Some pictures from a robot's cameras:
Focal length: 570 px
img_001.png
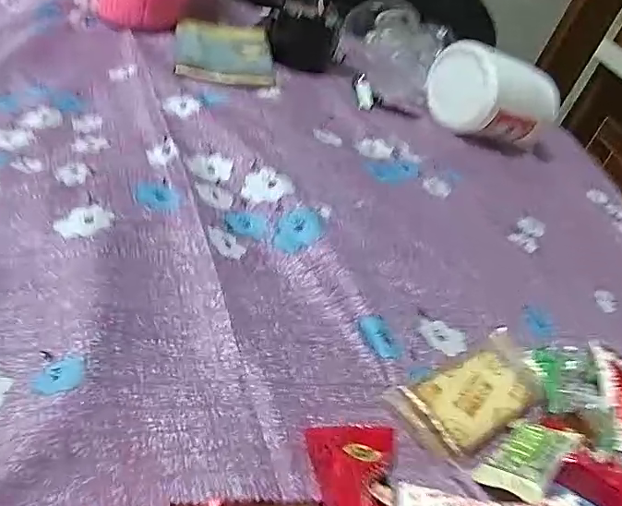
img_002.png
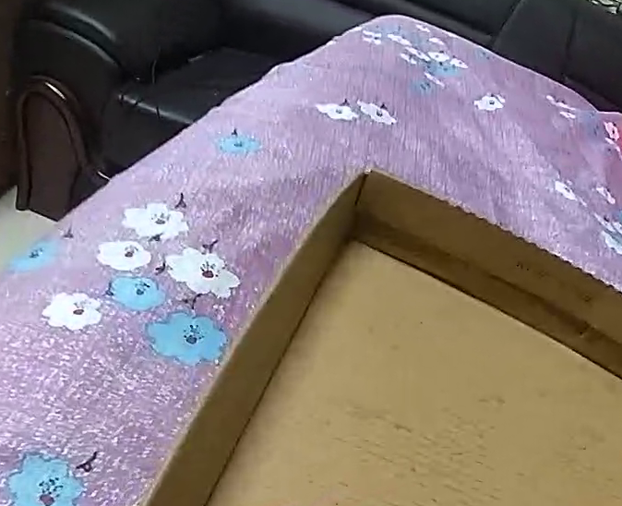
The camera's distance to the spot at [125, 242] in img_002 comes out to 8.3 in.
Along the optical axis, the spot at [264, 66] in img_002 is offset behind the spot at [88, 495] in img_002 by 47.3 in.
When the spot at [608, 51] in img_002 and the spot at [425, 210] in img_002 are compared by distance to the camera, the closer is the spot at [425, 210] in img_002.
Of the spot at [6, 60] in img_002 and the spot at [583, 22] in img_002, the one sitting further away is the spot at [583, 22] in img_002.
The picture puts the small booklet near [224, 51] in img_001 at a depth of 17.3 in.
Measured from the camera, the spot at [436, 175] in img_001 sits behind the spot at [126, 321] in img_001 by 8.0 in.
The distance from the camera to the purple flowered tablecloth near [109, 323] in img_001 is 7.9 in.
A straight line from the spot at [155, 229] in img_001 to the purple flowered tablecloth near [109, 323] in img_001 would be 2.4 in long.
